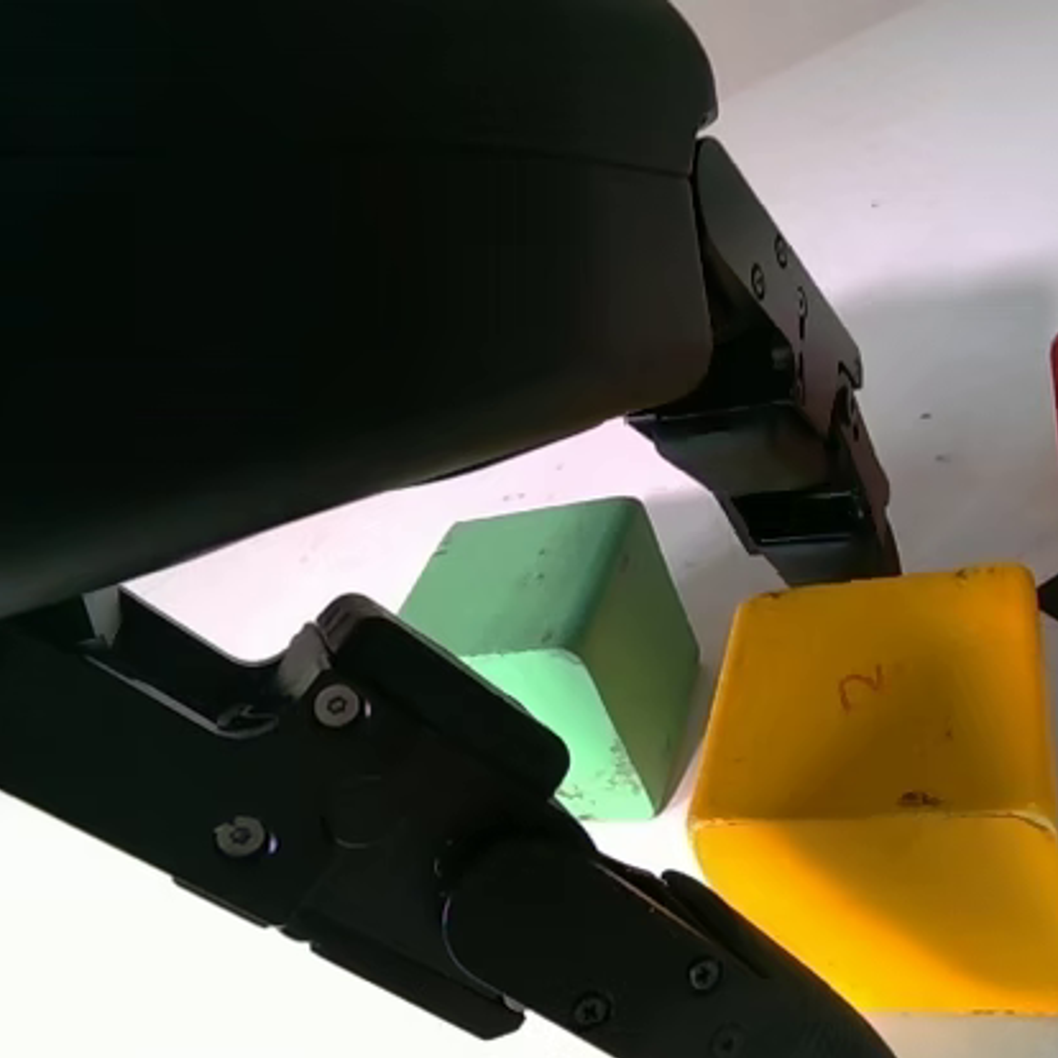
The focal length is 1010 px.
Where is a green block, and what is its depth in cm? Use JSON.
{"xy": [555, 601], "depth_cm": 17.9}
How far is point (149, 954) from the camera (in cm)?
23.1
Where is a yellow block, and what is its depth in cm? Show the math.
Pixel: (872, 816)
Edges: (691, 829), (1056, 786)
Size in the image = sqrt((1056 - 691)^2 + (829 - 786)^2) = 368 px
Real size: about 4.8 cm
Depth = focal length * real size / size in the image = 1010 * 4.8 / 368 = 13.2 cm
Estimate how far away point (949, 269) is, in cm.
33.0
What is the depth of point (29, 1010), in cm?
23.1
